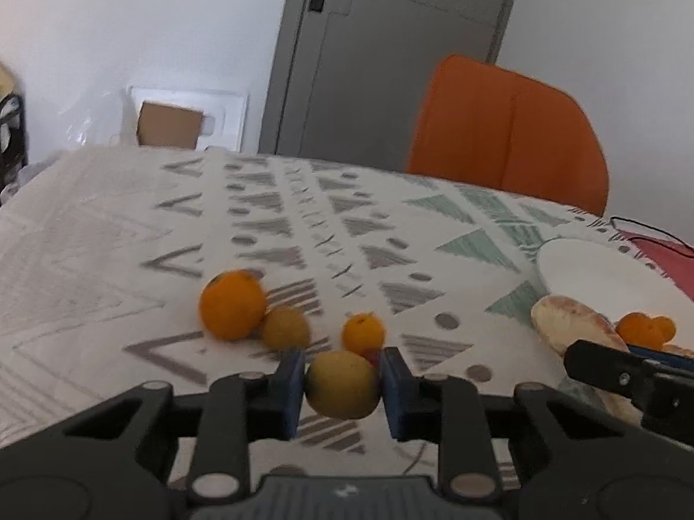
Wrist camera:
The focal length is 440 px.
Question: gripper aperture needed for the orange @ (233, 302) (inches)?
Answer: Approximately 1.4 inches

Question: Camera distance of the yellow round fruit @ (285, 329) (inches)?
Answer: Approximately 8.9 inches

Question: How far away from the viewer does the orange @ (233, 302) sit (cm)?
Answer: Approximately 21.9 centimeters

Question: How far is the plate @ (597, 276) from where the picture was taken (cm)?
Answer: Approximately 36.4 centimeters

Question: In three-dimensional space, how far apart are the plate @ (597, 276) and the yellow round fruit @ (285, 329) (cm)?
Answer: Approximately 30.2 centimeters

